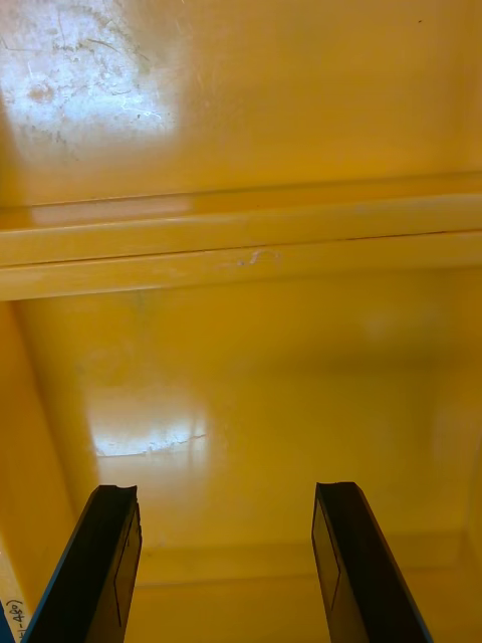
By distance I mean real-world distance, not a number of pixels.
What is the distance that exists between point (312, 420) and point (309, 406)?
0.012 metres

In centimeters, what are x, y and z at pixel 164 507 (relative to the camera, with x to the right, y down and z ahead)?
(-5.0, 14.7, 29.4)

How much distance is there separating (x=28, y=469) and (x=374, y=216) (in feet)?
0.811

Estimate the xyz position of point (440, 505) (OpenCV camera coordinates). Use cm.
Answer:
(15.7, 14.6, 29.3)

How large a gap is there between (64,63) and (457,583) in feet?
1.436

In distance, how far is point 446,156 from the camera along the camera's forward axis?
0.690 ft

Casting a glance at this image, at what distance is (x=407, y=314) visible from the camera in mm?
241

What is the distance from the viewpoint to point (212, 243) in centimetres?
16.2

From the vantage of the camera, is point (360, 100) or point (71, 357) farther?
point (71, 357)

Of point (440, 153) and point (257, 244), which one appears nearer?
point (257, 244)

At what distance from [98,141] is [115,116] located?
0.016 metres

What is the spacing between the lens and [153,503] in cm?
29.3

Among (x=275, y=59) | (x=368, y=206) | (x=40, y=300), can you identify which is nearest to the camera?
(x=368, y=206)

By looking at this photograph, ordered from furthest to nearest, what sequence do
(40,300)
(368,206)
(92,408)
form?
(92,408) → (40,300) → (368,206)

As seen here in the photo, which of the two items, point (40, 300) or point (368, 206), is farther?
point (40, 300)

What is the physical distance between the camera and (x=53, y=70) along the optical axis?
19.7 centimetres

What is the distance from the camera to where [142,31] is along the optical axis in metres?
0.192

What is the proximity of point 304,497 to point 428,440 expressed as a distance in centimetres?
9.7

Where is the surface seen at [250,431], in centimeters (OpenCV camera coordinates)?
(1.3, 8.2, 27.0)

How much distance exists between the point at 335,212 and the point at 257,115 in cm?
8.3

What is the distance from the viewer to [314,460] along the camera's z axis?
10.98 inches

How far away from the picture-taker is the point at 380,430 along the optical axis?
270mm

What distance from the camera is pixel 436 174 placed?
0.213 metres
